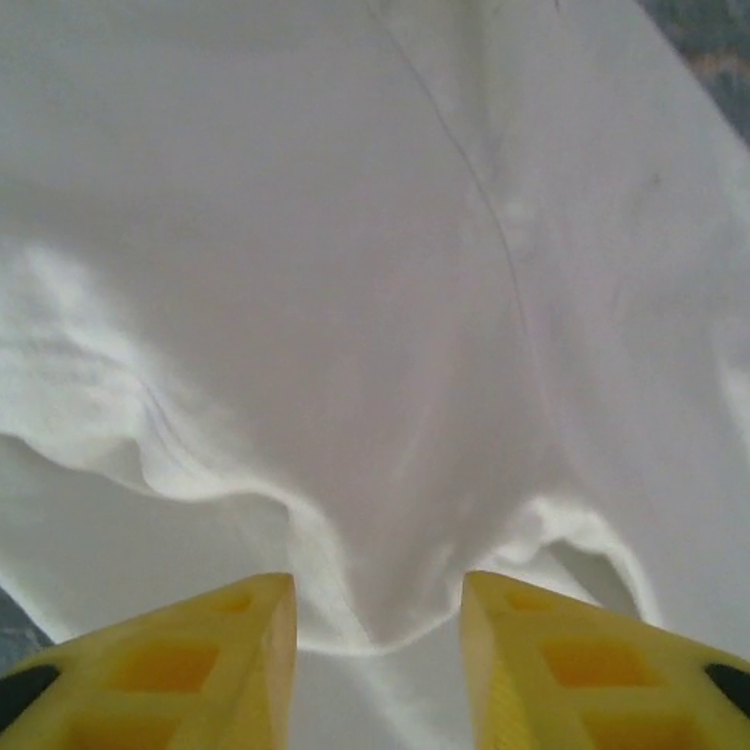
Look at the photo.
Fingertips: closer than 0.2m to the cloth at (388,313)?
Yes

